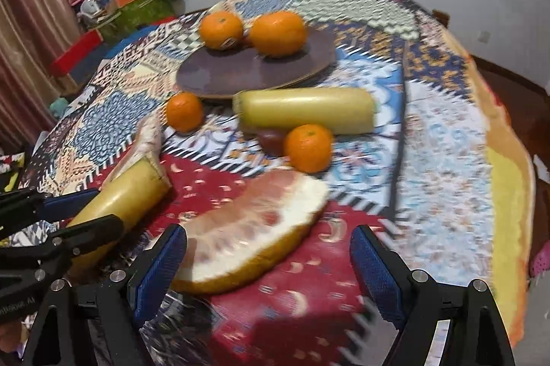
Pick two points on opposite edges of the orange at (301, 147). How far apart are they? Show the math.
Actual size ≈ 3.2 cm
Edges: (284, 145), (332, 151)
Size in the image = √((332 - 284)² + (151 - 145)²) = 48 px
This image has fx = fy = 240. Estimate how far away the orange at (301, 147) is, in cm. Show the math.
Depth = focal length × actual size / size in the image = 240 × 3.2 / 48 = 16.0 cm
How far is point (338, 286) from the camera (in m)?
0.11
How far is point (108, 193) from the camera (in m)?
0.14
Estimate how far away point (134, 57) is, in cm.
35.3
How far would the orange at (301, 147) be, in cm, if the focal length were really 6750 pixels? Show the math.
Depth = focal length × actual size / size in the image = 6750 × 3.2 / 48 = 450.0 cm
